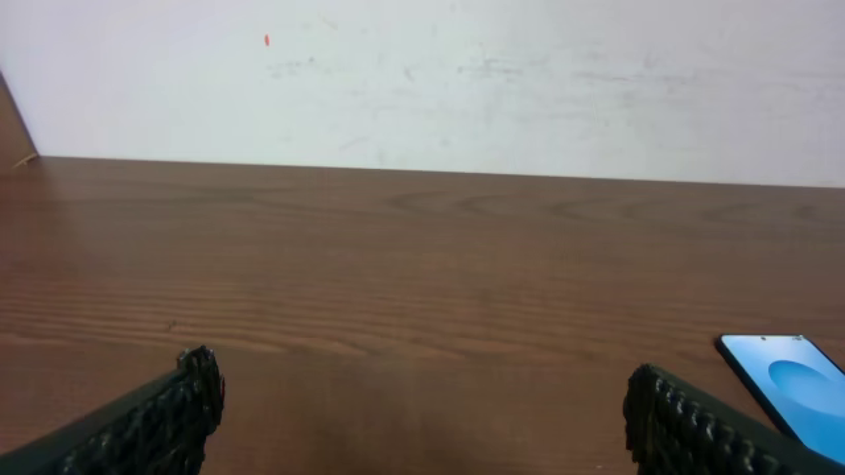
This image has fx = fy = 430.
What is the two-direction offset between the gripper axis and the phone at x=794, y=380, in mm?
Right 264 millimeters / down 154 millimeters
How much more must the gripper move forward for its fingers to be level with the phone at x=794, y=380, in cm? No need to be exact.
16 centimeters
